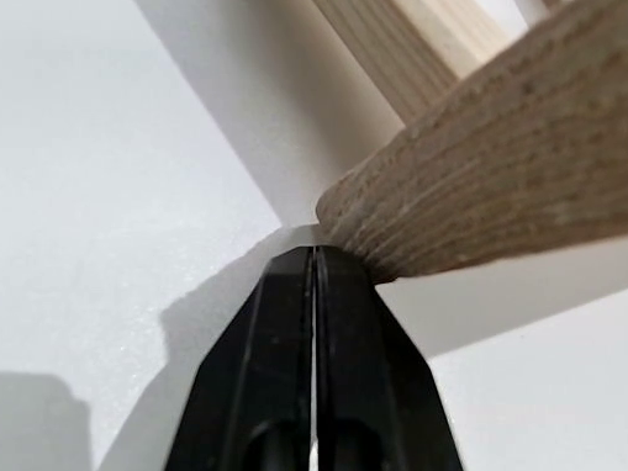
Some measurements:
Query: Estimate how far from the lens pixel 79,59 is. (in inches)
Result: Approximately 4.1 inches.
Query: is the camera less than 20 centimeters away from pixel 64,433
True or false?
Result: True.
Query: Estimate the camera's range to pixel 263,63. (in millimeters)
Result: Approximately 125 millimeters.
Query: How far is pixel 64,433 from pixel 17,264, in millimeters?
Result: Approximately 37 millimeters.
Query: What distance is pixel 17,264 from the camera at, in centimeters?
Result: Approximately 8.0 centimeters.
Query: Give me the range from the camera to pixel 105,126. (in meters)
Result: Approximately 0.098 meters.
